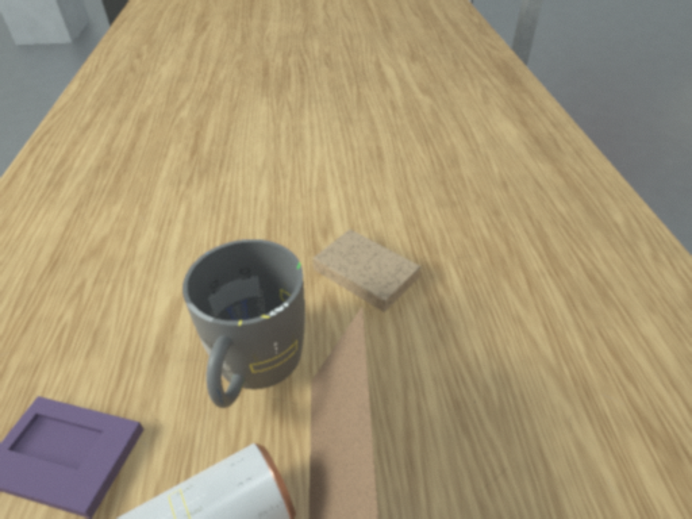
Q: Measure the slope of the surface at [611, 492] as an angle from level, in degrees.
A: 0
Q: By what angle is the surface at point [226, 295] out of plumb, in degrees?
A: 5
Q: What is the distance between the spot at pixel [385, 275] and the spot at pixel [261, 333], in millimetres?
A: 155
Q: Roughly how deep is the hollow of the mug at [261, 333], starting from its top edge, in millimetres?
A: 84
